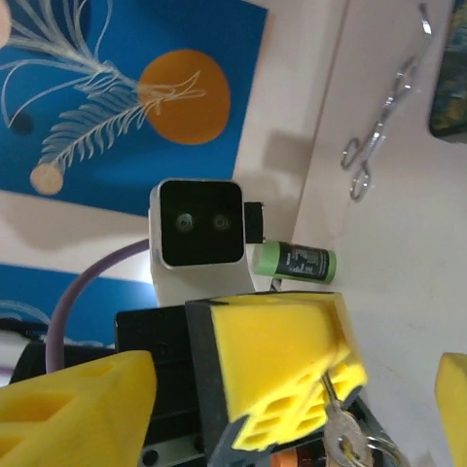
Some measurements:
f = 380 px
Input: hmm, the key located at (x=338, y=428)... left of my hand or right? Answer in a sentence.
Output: From the hand's current position, the key located at (x=338, y=428) is to the right.
